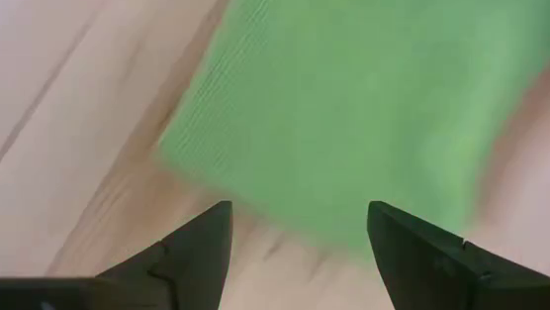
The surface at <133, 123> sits 0.161 metres from the camera.
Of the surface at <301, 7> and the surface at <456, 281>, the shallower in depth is the surface at <456, 281>.
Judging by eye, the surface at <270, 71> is 0.173 metres from the camera.
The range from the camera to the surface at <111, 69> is 0.158 metres.
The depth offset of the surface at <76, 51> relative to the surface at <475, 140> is -0.040 metres.
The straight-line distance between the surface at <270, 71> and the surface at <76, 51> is 0.097 metres.
